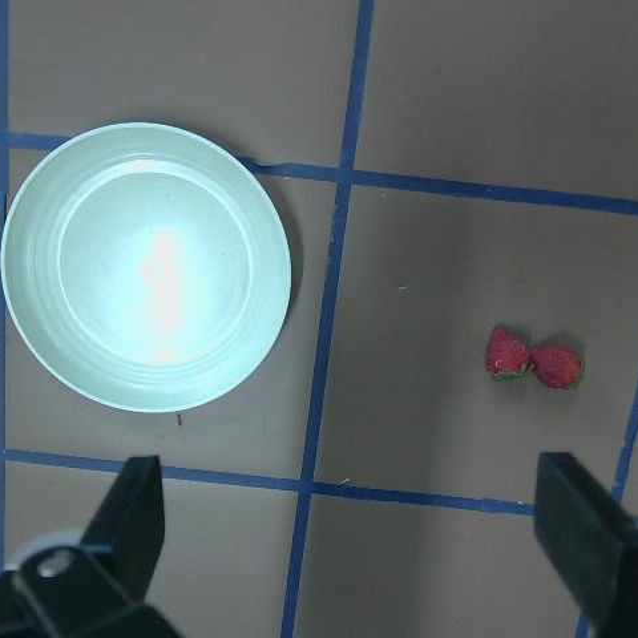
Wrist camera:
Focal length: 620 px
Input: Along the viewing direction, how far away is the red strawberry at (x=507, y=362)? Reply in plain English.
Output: Approximately 42.9 centimeters.
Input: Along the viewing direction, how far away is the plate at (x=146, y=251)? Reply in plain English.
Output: Approximately 43.8 centimeters.
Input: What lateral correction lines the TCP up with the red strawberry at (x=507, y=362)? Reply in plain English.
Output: 12.3 centimeters right or so.
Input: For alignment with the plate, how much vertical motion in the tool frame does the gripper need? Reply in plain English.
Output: 2.6 centimeters up relative to the gripper axis.
